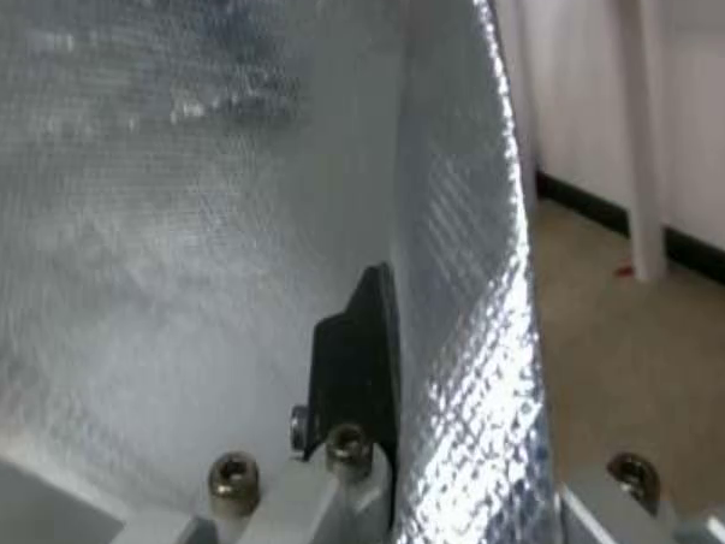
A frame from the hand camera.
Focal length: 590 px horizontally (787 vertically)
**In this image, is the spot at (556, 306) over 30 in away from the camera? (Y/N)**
Y

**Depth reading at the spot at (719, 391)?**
Approximately 34.1 in

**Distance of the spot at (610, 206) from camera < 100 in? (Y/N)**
Y

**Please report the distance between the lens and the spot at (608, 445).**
Approximately 33.2 in

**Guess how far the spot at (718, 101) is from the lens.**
Approximately 37.8 in

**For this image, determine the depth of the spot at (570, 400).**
Approximately 37.2 in

